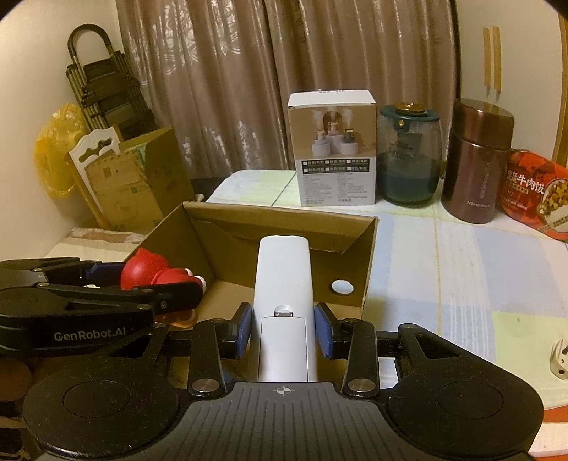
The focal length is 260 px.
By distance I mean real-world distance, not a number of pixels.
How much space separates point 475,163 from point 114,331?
46.3cm

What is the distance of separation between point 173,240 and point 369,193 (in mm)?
320

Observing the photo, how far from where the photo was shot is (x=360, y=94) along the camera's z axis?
1.195 ft

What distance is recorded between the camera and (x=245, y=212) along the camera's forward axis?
25.7 centimetres

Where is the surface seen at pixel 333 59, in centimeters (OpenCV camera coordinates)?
(24.6, -90.7, 104.7)

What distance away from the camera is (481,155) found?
305 mm

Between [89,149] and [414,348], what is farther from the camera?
[89,149]

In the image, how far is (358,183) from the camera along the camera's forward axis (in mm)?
422

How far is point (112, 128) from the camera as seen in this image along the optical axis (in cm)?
112.9

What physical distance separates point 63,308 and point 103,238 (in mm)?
1237

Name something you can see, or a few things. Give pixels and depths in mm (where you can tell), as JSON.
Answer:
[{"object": "brown flask", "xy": [475, 163], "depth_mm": 318}, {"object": "yellow bag", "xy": [53, 159]}, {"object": "white product box", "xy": [333, 148], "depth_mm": 388}, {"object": "white remote control", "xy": [284, 284], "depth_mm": 155}, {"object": "white plug", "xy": [561, 357]}, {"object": "green glass jar", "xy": [408, 155]}]

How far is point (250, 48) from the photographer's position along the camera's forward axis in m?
1.090

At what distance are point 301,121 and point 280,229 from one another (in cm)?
20.6

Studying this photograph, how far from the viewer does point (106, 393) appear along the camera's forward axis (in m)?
0.046

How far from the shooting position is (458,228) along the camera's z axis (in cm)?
36.6

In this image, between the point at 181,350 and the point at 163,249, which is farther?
the point at 163,249

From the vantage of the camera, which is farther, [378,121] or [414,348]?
[378,121]

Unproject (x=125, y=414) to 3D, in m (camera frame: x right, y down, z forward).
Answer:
(-0.034, 0.037, 0.041)
